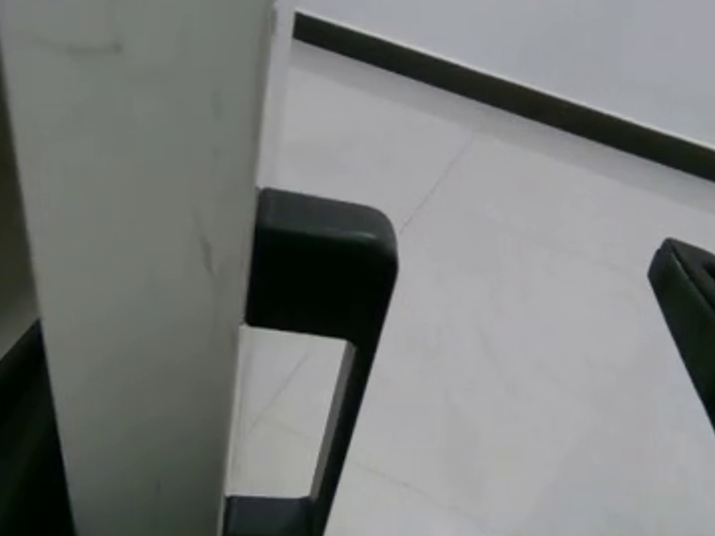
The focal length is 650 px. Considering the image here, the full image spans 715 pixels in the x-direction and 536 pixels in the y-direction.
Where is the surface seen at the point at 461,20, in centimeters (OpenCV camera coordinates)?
(25.6, -61.0, 164.7)

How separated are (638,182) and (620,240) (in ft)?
0.905

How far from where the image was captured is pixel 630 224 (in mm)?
1402

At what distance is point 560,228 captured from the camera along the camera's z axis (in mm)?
1331

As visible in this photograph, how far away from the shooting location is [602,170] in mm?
1556

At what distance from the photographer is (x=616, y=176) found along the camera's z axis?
1.544m

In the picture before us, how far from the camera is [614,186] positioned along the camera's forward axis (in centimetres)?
150.9

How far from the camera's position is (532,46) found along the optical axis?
5.301 ft

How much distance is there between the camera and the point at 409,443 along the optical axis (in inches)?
31.25

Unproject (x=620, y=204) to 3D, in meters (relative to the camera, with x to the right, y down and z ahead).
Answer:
(0.584, -0.141, 1.453)

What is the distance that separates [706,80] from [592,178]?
1.187ft

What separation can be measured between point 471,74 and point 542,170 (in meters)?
0.367

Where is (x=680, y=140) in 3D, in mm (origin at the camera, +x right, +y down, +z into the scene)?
(800, -315, 1624)

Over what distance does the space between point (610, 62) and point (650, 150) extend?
0.802ft

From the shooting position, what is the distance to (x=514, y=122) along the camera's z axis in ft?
5.530

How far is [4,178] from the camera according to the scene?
534 mm

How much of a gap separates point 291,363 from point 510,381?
31.5 centimetres

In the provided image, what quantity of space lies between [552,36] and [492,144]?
310 mm
